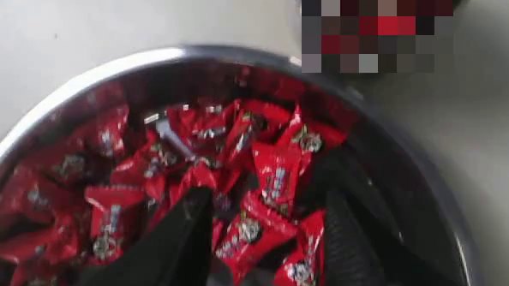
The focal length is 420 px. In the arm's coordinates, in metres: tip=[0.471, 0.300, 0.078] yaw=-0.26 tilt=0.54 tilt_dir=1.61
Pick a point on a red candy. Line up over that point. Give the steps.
Red candy: pixel (297, 276)
Going straight down, the gripper lands at: (295, 200)
Error right in the image ≈ 0.000 m
Error up in the image ≈ -0.033 m
Image right, in the arm's axes = (cos(yaw), sin(yaw)) = (cos(-0.26), sin(-0.26)) = (0.966, -0.257)
Image up, in the arm's axes = (-sin(yaw), cos(yaw)) = (0.257, 0.966)
Move = error right · image right + error up · image up = 0.000 · (0.966, -0.257) + (-0.033) · (0.257, 0.966) = (-0.008, -0.032) m
Target = tip + move = (0.471, 0.300) + (-0.008, -0.032) = (0.463, 0.268) m
Length of the move = √((-0.008)² + (-0.032)²) = 0.033 m
Lined up already (within 0.02 m)? 0.033 ≥ 0.02, so no
